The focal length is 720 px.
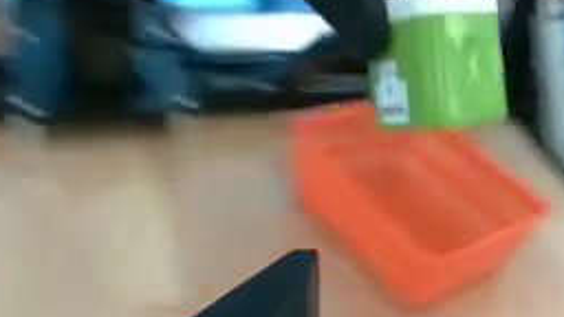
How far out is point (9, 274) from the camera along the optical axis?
1.380ft

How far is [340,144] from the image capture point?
0.52 metres

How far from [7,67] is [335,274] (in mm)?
298

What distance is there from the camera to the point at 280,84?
58.5 centimetres

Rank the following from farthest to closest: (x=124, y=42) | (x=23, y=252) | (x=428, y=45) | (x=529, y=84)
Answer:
1. (x=529, y=84)
2. (x=124, y=42)
3. (x=23, y=252)
4. (x=428, y=45)

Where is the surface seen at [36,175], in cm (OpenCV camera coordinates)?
(-15.7, 1.1, 49.2)

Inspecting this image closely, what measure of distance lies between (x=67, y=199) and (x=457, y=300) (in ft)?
0.84

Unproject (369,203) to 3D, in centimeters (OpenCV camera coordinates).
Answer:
(5.4, 2.7, 42.6)

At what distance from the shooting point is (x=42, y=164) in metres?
0.50

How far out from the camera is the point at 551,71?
60.3 centimetres

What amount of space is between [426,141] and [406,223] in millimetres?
67

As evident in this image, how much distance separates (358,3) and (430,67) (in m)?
0.03

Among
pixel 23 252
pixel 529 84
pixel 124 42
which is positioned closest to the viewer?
pixel 23 252

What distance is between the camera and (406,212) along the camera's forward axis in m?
0.51

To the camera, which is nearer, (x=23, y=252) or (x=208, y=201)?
(x=23, y=252)

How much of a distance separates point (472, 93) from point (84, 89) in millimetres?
390

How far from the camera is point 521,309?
17.56 inches

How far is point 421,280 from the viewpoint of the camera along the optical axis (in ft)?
1.35

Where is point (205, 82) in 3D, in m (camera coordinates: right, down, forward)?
(-0.057, -0.059, 0.573)

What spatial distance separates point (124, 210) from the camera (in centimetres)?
47.4

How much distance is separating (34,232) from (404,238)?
0.22m

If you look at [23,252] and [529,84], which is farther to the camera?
[529,84]

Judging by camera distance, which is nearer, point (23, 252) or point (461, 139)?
point (23, 252)
